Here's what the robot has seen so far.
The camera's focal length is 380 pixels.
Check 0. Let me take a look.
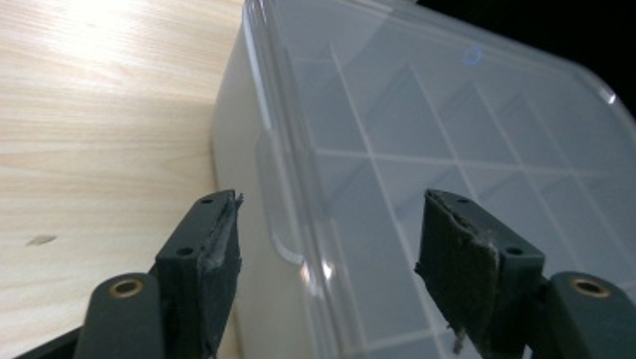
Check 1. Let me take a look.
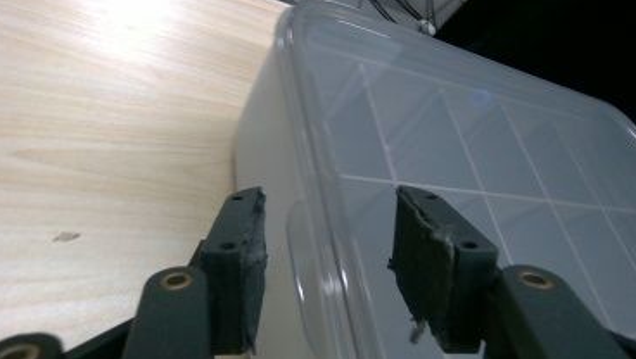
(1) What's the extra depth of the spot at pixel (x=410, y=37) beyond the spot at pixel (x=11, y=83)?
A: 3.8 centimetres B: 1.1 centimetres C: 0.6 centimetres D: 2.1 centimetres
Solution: A
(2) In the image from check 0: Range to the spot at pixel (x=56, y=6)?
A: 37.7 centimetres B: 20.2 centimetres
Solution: B
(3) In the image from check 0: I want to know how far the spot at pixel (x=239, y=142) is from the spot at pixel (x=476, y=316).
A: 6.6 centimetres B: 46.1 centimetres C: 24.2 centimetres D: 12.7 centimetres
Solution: D
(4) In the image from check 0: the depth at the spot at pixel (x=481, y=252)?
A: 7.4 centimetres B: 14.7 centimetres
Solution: A
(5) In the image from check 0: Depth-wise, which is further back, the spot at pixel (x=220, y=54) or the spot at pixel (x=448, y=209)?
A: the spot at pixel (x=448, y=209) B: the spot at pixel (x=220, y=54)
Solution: B
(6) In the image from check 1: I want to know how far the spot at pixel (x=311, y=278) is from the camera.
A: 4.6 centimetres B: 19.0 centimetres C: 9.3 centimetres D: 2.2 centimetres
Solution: C
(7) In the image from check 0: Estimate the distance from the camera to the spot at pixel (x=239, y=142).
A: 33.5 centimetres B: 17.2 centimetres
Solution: B
